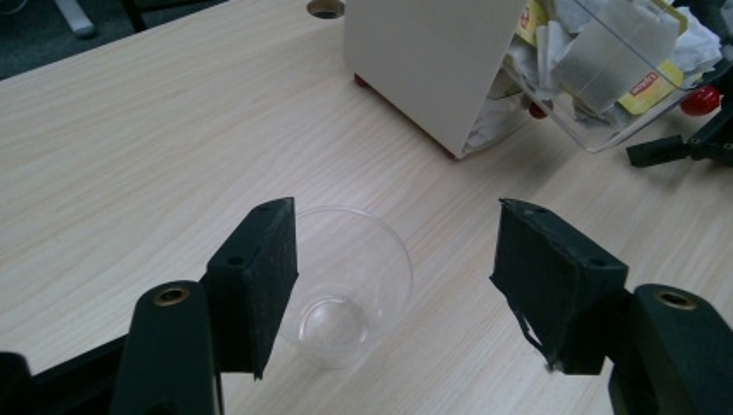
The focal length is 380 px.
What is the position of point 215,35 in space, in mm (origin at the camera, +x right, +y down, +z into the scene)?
(-169, -192, 415)

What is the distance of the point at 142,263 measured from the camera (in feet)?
0.856

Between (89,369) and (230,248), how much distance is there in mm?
30

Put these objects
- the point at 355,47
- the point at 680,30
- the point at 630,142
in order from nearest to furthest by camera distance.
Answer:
1. the point at 680,30
2. the point at 355,47
3. the point at 630,142

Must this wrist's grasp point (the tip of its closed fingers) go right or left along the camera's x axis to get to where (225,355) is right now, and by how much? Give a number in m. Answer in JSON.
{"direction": "left", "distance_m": 0.038}

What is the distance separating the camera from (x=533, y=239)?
0.288ft

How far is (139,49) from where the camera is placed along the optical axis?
0.392 m

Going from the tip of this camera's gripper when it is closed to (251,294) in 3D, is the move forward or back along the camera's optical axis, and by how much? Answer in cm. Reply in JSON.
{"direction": "back", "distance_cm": 4.1}

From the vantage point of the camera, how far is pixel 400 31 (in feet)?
0.954

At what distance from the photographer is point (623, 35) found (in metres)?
0.184

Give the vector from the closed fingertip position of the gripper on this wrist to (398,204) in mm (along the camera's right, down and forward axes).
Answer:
(16, -10, 193)

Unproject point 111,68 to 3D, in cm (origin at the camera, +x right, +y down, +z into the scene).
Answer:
(-25.6, -14.0, 37.3)

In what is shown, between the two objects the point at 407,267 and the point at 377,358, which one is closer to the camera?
the point at 407,267

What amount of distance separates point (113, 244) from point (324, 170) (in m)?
0.165

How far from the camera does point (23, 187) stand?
288 millimetres

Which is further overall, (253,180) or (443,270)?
(253,180)

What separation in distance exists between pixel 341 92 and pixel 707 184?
35.8 cm

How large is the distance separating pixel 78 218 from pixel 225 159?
11.4 centimetres

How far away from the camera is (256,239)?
8.1 centimetres

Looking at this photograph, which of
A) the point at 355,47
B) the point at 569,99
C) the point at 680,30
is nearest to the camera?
the point at 680,30

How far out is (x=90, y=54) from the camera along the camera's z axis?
38.2cm

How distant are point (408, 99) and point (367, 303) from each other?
0.581 ft

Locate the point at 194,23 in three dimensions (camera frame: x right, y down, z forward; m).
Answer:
(-0.197, -0.211, 0.426)

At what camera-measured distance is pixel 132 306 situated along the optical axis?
0.801 ft

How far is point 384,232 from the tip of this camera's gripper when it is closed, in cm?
7.3

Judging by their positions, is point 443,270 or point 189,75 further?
point 189,75

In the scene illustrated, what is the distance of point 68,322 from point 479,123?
0.310 m
